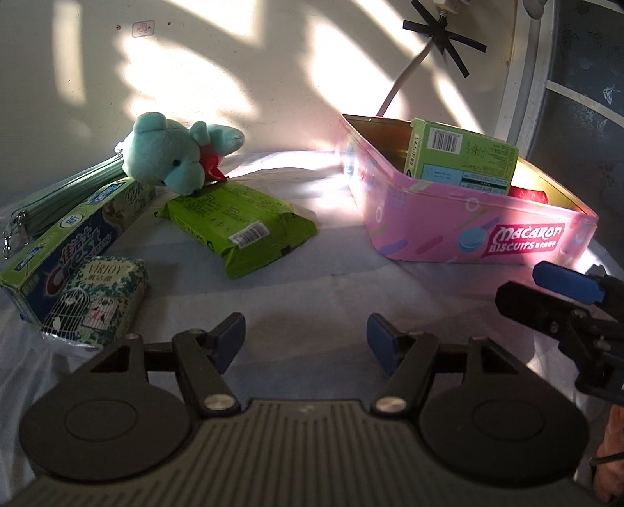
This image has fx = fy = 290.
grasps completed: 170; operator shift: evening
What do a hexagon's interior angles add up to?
A hexagon's interior angles add up to 720 degrees.
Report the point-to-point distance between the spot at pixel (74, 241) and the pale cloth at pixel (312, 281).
approx. 18.9 cm
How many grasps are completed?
170 grasps
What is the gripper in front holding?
The gripper in front isn't holding anything.
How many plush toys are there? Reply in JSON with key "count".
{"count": 1}
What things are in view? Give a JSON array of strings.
["teal plush bear", "pink tin", "green box", "bright green packet", "blue and green box", "small patterned packet", "green zip pouch", "pale cloth", "black tape", "gripper"]
